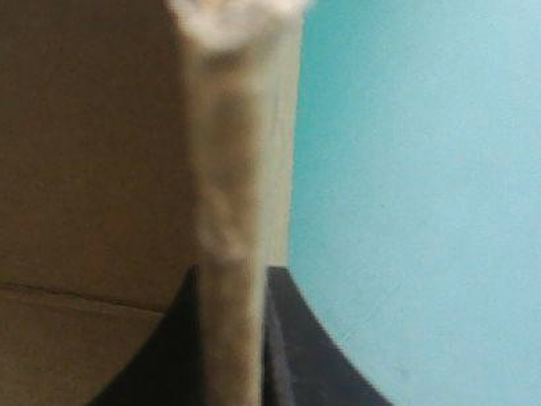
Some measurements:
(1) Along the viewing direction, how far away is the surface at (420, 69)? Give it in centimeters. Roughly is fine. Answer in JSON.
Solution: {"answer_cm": 29}
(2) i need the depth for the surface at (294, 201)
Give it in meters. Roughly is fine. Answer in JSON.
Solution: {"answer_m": 0.26}
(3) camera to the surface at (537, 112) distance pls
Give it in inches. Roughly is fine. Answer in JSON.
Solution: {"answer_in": 11}
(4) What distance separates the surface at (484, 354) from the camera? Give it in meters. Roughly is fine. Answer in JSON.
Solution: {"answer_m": 0.22}
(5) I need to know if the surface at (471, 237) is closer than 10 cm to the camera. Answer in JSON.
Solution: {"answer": false}
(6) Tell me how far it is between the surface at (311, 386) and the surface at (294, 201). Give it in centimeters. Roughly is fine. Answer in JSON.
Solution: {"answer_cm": 18}
